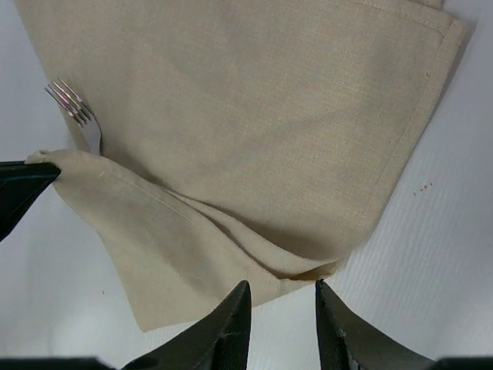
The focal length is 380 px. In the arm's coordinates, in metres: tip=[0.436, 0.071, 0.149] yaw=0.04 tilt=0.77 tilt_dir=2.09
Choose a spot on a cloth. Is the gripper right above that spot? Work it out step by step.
Cloth: pixel (263, 121)
Where the gripper would land: (361, 224)
Error right in the picture ≈ -0.074 m
Error up in the picture ≈ 0.074 m
Picture right, in the arm's axes = (cos(yaw), sin(yaw)) = (cos(0.04), sin(0.04)) = (0.999, 0.040)
Picture up, in the arm's axes = (-sin(yaw), cos(yaw)) = (-0.040, 0.999)
Move = error right · picture right + error up · picture up = -0.074 · (0.999, 0.040) + 0.074 · (-0.040, 0.999) = (-0.077, 0.071) m
Target = tip + move = (0.436, 0.071) + (-0.077, 0.071) = (0.359, 0.142) m
Distance to move = √((-0.077)² + 0.071²) = 0.105 m
Lined up (within 0.02 m)? 0.105 ≥ 0.02, so no
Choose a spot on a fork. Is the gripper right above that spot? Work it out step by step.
Fork: pixel (59, 91)
Where the gripper would land: (361, 224)
Error right in the picture ≈ -0.293 m
Error up in the picture ≈ 0.111 m
Picture right, in the arm's axes = (cos(yaw), sin(yaw)) = (cos(0.04), sin(0.04)) = (0.999, 0.040)
Picture up, in the arm's axes = (-sin(yaw), cos(yaw)) = (-0.040, 0.999)
Move = error right · picture right + error up · picture up = -0.293 · (0.999, 0.040) + 0.111 · (-0.040, 0.999) = (-0.297, 0.099) m
Target = tip + move = (0.436, 0.071) + (-0.297, 0.099) = (0.139, 0.170) m
Distance to move = √((-0.297)² + 0.099²) = 0.313 m
Lined up (within 0.02 m)? 0.313 ≥ 0.02, so no
